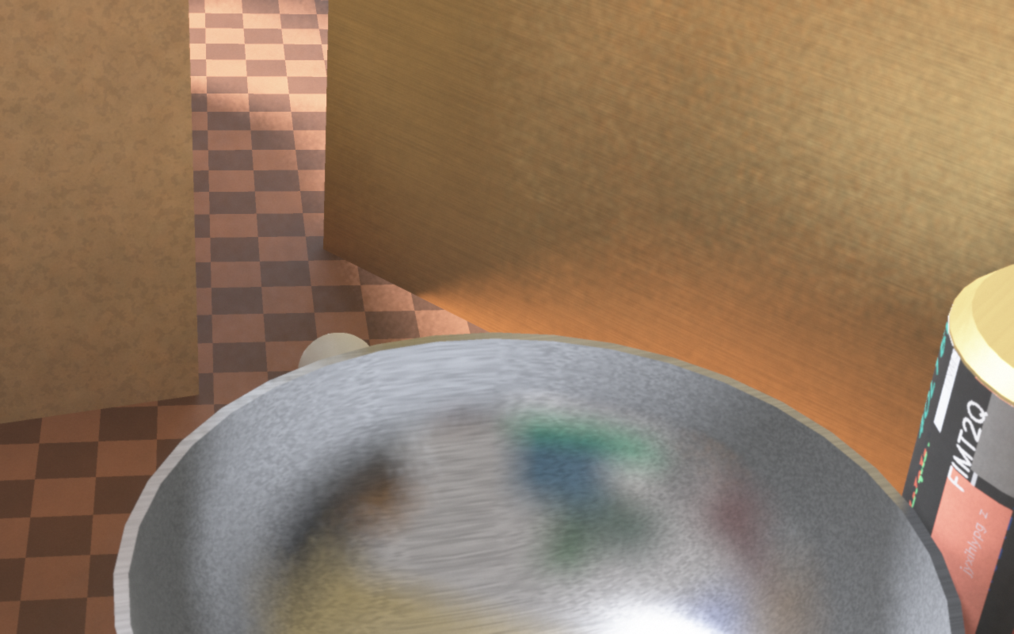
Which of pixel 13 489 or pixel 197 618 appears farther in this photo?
pixel 13 489

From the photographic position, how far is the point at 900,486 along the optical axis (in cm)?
46.8

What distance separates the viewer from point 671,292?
1.617ft

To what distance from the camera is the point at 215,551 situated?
393mm

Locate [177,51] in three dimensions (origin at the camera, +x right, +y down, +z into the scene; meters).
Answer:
(-0.087, -0.070, 0.445)

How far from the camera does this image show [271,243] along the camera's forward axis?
0.585 m

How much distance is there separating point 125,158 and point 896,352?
0.704ft

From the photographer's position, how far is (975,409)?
357 millimetres

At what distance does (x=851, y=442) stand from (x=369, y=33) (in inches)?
7.70

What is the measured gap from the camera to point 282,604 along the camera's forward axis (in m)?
0.405

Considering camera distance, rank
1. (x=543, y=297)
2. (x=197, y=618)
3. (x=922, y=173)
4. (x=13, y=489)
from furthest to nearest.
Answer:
1. (x=543, y=297)
2. (x=13, y=489)
3. (x=922, y=173)
4. (x=197, y=618)

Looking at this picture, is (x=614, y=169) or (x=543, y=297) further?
(x=543, y=297)

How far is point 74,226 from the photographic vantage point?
18.19 inches

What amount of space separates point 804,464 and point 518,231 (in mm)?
145

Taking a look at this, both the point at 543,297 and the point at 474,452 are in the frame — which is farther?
the point at 543,297

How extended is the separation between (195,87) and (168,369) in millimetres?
217

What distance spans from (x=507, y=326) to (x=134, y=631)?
0.739 feet

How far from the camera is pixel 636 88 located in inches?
18.57

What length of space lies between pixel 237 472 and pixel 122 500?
2.98 inches

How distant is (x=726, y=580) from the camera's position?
1.381 ft

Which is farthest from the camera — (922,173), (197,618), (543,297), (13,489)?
(543,297)

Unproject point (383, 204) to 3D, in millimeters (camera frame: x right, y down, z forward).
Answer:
(-41, -37, 556)

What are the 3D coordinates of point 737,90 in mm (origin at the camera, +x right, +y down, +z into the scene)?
(62, -61, 451)
